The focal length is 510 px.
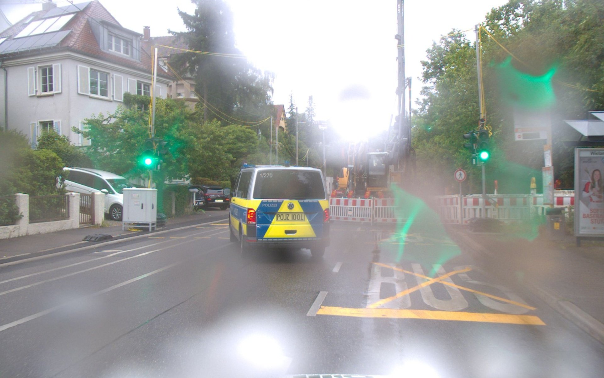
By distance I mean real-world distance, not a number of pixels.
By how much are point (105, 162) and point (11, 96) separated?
10.7 metres

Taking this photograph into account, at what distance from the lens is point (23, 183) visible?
14.2m

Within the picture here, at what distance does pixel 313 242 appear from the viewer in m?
10.2

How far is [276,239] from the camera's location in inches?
394

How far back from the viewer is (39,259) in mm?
10538

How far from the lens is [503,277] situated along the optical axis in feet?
29.3

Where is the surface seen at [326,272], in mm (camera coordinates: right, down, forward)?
(369, 1566, 9724)

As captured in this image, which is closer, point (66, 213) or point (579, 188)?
point (579, 188)

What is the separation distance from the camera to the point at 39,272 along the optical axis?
29.9 ft

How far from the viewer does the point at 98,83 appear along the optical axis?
3055 cm

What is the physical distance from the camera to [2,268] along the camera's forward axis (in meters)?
9.58

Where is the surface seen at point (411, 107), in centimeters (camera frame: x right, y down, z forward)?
(966, -687, 4699)

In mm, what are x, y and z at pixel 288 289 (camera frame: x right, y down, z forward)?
(-282, 1525, 7843)

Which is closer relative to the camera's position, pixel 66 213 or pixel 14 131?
pixel 66 213

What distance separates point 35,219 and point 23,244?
6.19 feet

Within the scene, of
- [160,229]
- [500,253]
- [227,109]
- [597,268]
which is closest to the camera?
[597,268]

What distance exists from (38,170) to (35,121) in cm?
1652

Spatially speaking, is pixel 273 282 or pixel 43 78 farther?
pixel 43 78

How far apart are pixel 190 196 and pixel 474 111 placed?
1489cm

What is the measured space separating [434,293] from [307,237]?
10.6ft

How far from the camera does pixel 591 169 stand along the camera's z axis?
11.9 metres

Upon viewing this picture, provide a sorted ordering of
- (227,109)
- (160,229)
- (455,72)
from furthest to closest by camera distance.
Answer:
1. (227,109)
2. (455,72)
3. (160,229)

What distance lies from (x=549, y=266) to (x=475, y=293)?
247cm
